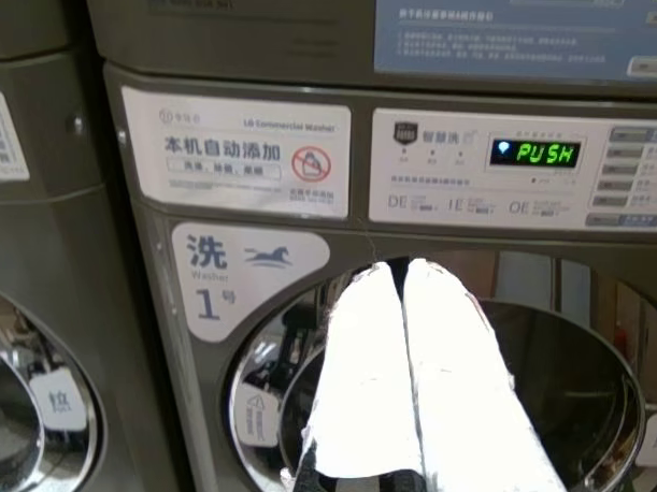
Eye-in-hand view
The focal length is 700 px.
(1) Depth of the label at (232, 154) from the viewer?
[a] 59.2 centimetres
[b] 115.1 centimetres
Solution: a
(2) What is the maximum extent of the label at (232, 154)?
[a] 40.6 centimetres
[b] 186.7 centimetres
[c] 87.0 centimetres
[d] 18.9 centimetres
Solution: d
